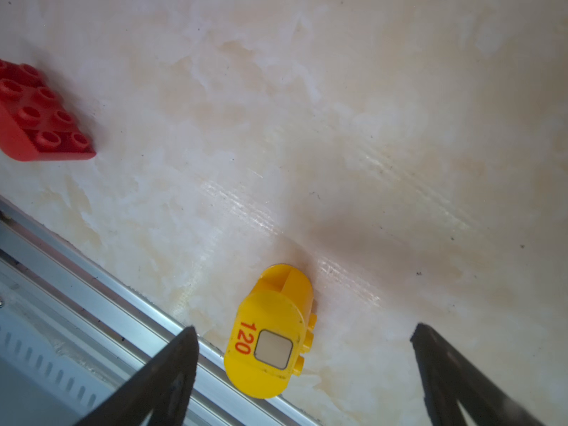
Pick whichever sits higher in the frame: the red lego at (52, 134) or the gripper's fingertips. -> the red lego at (52, 134)
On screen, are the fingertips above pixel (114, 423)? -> yes
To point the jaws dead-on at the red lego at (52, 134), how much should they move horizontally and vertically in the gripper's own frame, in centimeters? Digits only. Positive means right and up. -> [-14.5, 6.0]
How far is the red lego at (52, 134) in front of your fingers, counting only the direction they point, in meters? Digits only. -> 0.081
